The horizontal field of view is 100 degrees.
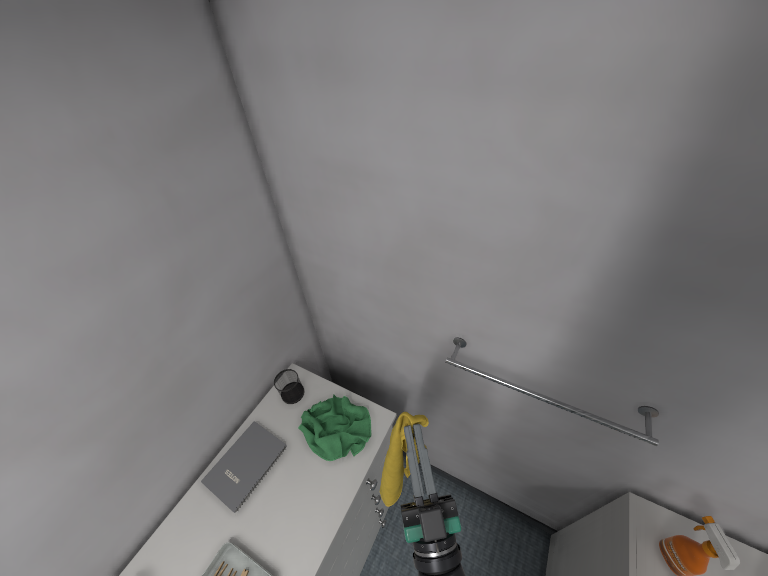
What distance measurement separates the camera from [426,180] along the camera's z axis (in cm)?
66.3

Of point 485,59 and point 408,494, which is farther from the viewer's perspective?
point 408,494

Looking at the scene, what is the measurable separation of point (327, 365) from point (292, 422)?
0.477 m

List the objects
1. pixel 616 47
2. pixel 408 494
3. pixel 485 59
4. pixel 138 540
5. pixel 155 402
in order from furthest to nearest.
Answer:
1. pixel 408 494
2. pixel 138 540
3. pixel 155 402
4. pixel 485 59
5. pixel 616 47

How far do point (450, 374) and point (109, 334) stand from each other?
3.004 ft

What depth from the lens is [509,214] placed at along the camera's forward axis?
2.057 feet

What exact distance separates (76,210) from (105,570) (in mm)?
888

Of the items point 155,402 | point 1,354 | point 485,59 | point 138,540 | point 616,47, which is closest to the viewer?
point 616,47

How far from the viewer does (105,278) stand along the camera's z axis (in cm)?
61.7

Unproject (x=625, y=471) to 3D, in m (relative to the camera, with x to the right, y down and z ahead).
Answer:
(0.735, 0.558, 0.988)

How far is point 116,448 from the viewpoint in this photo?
0.737 metres

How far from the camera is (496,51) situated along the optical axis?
0.473m

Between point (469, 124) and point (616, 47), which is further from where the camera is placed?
point (469, 124)

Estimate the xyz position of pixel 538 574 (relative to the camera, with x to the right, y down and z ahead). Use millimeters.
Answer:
(709, 1316, 1491)

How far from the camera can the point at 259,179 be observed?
87.0cm

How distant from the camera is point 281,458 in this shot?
100.8 centimetres

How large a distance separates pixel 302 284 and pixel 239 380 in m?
0.375

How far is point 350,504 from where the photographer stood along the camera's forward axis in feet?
2.995

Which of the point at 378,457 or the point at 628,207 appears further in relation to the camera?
the point at 378,457

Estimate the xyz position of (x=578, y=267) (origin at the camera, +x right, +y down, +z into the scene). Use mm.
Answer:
(378, -40, 631)

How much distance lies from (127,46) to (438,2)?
0.514 metres

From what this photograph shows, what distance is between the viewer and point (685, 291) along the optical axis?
567mm

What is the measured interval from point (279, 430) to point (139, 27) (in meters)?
1.052
